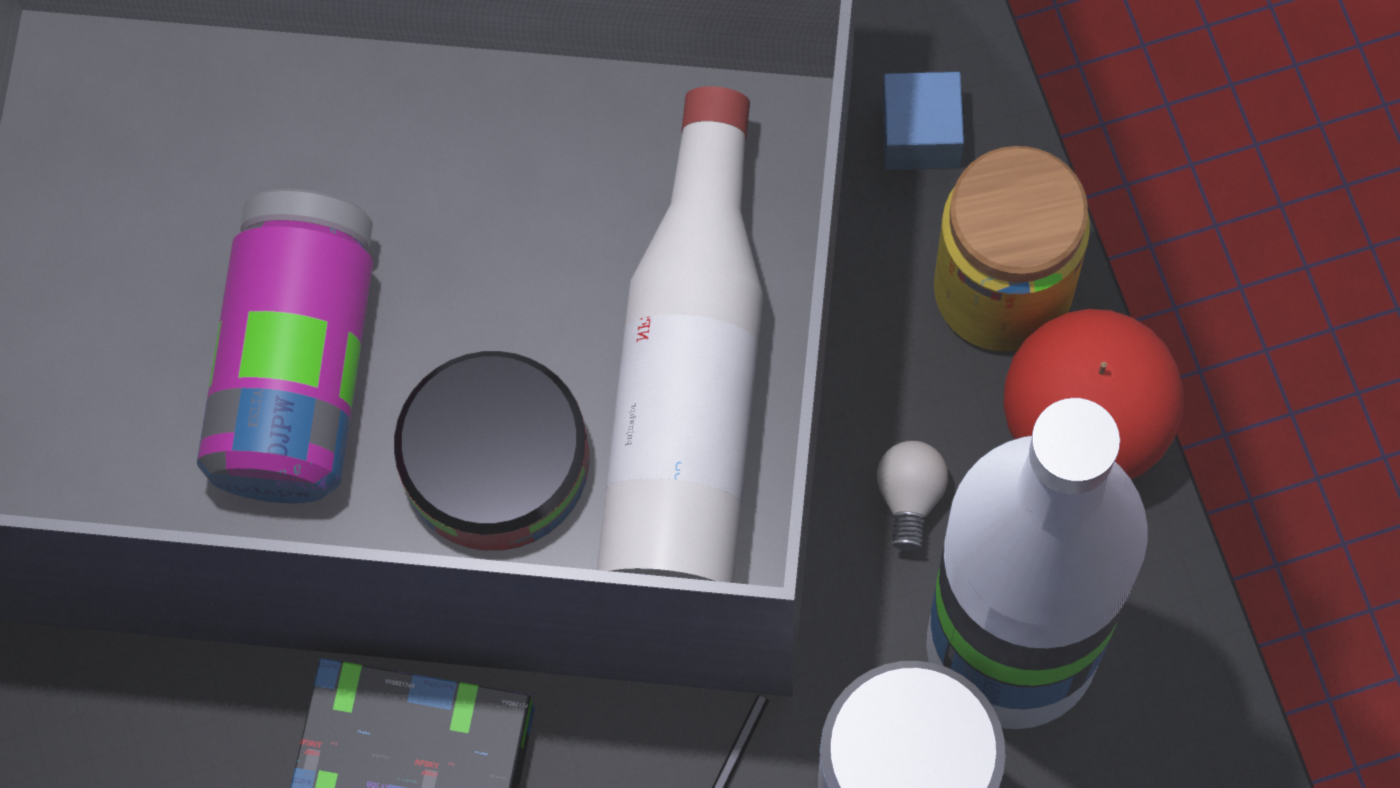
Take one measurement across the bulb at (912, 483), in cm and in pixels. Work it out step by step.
Physical size ≈ 4.8 cm
Edges: (912, 441), (912, 549)
Size in pixels = 549 − 441 = 108 px
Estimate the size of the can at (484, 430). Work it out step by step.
Physical size ≈ 8.8 cm
Edges: (458, 357), (526, 544)
Size in pixels = √((526 − 458)² + (544 − 357)²) = 199 px
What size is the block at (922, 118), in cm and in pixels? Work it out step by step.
Physical size ≈ 4.4 cm
Edges: (921, 73), (924, 168)
Size in pixels = √((924 − 921)² + (168 − 73)²) = 95 px
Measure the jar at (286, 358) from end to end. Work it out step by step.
Physical size ≈ 13.9 cm
Edges: (264, 500), (313, 191)
Size in pixels = √((313 − 264)² + (500 − 191)²) = 313 px
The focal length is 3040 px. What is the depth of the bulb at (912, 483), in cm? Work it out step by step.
Depth = focal length × physical size ÷ size in pixels = 3040 × 4.8 ÷ 108 = 135.1 cm
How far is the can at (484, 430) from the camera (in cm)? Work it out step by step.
Depth = focal length × physical size ÷ size in pixels = 3040 × 8.8 ÷ 199 = 134.4 cm
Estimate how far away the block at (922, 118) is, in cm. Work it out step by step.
Depth = focal length × physical size ÷ size in pixels = 3040 × 4.4 ÷ 95 = 140.8 cm
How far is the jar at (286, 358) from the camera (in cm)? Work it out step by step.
Depth = focal length × physical size ÷ size in pixels = 3040 × 13.9 ÷ 313 = 135.0 cm
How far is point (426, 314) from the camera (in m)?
1.394
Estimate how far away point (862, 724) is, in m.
1.221
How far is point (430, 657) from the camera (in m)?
1.337
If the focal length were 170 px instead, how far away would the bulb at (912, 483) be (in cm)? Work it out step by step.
Depth = focal length × physical size ÷ size in pixels = 170 × 4.8 ÷ 108 = 7.6 cm
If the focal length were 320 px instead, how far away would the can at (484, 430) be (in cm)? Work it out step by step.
Depth = focal length × physical size ÷ size in pixels = 320 × 8.8 ÷ 199 = 14.2 cm
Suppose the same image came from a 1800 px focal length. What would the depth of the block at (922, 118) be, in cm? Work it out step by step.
Depth = focal length × physical size ÷ size in pixels = 1800 × 4.4 ÷ 95 = 83.4 cm
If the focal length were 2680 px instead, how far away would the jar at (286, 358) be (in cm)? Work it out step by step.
Depth = focal length × physical size ÷ size in pixels = 2680 × 13.9 ÷ 313 = 119.0 cm
